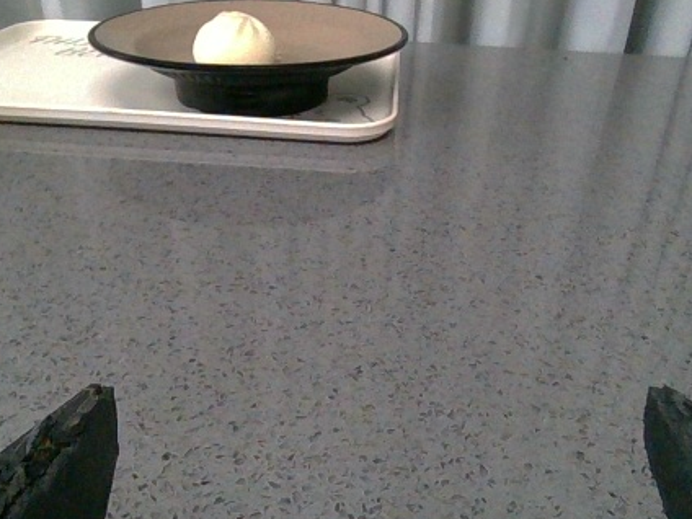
sensor-to-bun distance	42.9 centimeters
point [465, 119] z distance from camera	46.2 centimeters
point [441, 314] z-depth	25.5 centimeters
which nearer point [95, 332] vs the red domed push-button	not in view
